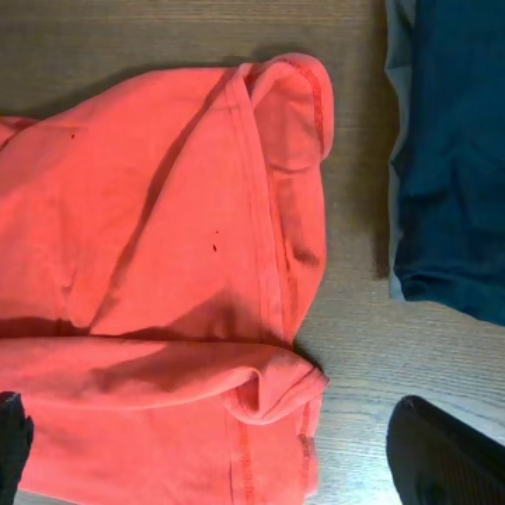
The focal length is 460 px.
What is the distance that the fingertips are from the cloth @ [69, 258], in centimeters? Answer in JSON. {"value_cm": 25.6}
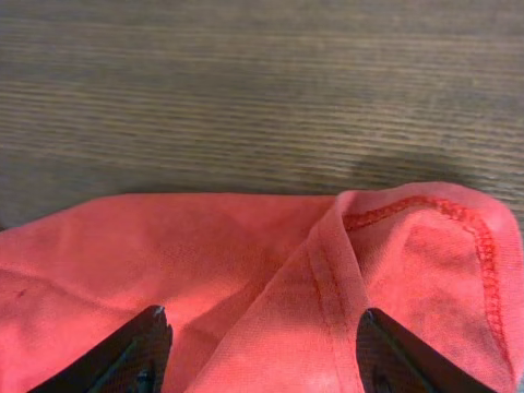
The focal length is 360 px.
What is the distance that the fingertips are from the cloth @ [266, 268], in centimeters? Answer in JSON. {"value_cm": 3.3}
